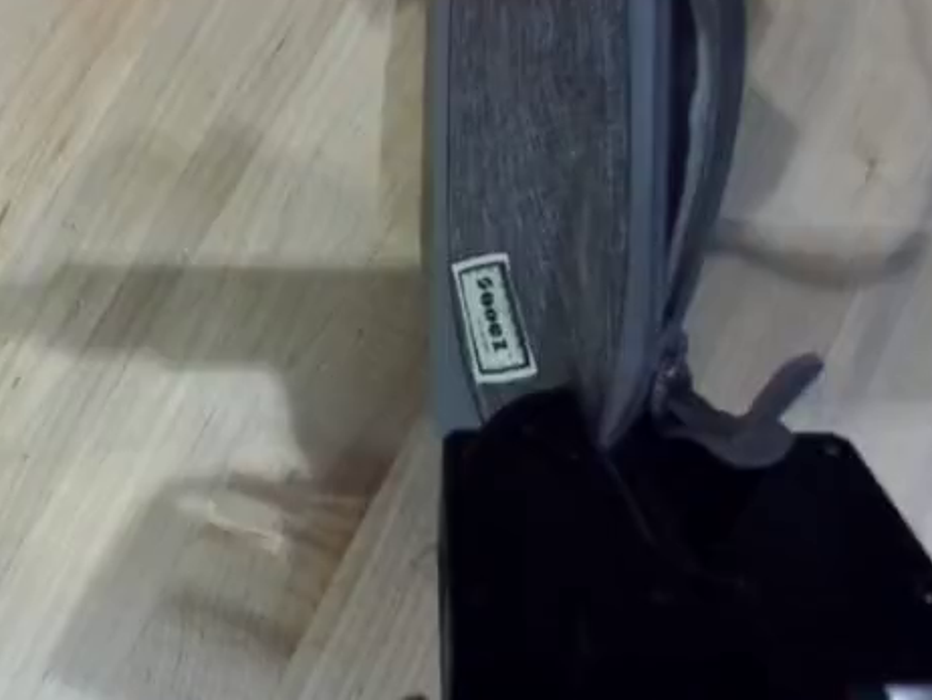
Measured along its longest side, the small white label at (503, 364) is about three centimetres.
